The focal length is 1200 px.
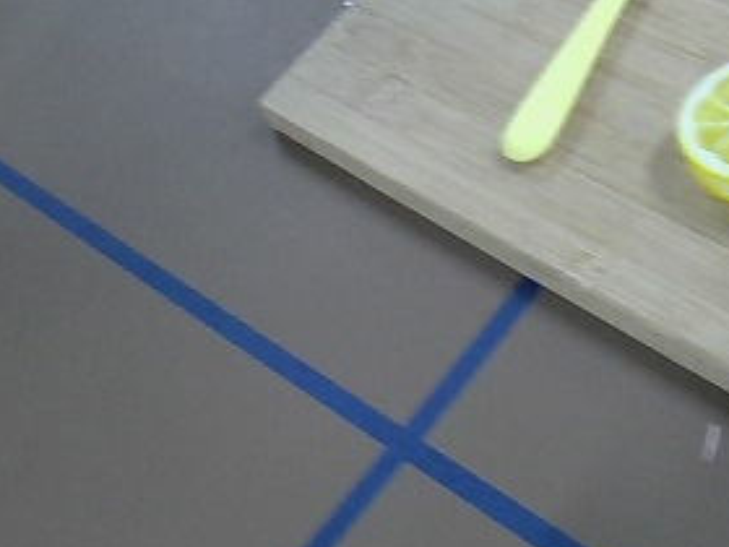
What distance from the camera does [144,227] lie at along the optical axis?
0.56 metres

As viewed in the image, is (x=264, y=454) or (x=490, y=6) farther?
(x=490, y=6)

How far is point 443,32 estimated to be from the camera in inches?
21.32

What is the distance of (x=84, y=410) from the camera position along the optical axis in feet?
1.67

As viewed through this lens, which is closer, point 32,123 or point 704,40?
point 704,40

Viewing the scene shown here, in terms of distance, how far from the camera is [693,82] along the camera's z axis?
48.2cm

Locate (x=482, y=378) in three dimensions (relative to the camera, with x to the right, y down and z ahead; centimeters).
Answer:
(4.5, 4.0, 45.8)

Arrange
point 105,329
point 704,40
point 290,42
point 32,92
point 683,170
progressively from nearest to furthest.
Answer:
1. point 683,170
2. point 704,40
3. point 105,329
4. point 290,42
5. point 32,92

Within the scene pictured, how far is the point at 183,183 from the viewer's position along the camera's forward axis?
22.23 inches

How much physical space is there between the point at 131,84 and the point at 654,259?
0.961 feet

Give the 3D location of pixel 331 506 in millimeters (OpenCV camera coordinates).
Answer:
(-12, 88, 447)

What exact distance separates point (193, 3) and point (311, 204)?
0.16 metres

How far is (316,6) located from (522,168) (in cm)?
16.6

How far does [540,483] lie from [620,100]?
16.1cm

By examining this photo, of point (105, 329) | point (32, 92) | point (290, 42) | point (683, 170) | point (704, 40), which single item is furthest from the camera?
point (32, 92)

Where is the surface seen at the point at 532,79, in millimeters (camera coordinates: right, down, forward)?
(69, -79, 510)

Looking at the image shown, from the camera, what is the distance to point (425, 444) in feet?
1.48

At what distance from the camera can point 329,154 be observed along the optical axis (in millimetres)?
534

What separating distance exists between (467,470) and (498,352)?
0.05m

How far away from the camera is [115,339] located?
0.53m

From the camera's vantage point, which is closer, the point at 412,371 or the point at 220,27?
the point at 412,371

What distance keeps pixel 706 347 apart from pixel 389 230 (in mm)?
150

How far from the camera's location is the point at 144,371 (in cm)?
51.2
